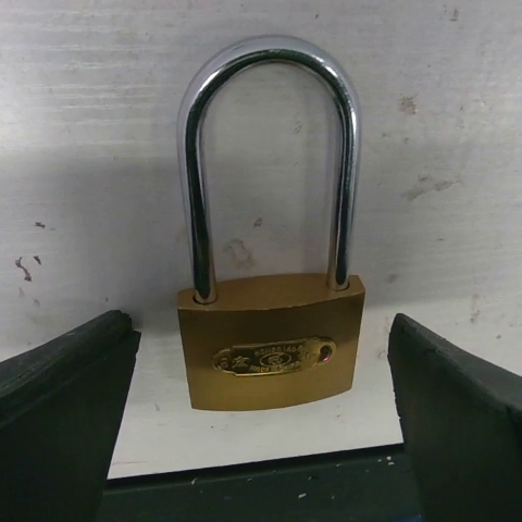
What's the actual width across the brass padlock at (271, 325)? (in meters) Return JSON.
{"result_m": 0.048}

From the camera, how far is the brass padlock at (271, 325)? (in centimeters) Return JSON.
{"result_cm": 14.3}

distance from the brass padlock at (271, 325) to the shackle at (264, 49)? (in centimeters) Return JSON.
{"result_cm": 7.6}

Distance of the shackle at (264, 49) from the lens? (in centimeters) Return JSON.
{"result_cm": 11.0}

